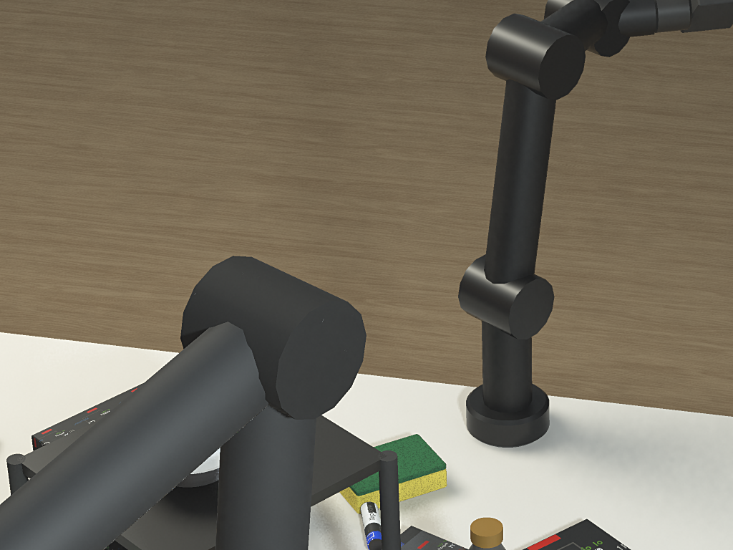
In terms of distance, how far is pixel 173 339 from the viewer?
4690 mm

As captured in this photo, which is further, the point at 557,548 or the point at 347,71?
the point at 347,71

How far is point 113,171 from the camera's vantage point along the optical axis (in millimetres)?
5239

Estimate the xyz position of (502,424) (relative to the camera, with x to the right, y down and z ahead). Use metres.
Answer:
(0.146, 0.160, 2.864)

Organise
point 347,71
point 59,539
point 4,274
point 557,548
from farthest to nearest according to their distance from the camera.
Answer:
point 347,71
point 4,274
point 557,548
point 59,539

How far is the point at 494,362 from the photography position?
2850 mm

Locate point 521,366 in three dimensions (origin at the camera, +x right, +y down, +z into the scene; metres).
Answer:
(0.165, 0.097, 2.852)

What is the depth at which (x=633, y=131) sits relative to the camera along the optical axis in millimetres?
5301

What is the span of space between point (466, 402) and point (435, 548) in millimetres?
264

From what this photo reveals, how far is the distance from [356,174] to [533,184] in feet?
8.010

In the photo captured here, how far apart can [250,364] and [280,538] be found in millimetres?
166

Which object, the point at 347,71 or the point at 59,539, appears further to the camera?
the point at 347,71

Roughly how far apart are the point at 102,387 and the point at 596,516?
603mm

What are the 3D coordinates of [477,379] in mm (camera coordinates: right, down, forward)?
(188, 177, 4541)

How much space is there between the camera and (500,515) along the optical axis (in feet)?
9.106

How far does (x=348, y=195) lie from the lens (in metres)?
5.119

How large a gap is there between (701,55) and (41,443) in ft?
10.668

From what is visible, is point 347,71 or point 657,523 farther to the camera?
point 347,71

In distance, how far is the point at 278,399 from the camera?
201.1 cm

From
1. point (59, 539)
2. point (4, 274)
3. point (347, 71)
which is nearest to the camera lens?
point (59, 539)

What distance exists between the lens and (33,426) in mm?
2954

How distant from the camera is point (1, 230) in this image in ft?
16.576

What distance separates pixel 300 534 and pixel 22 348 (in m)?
1.051
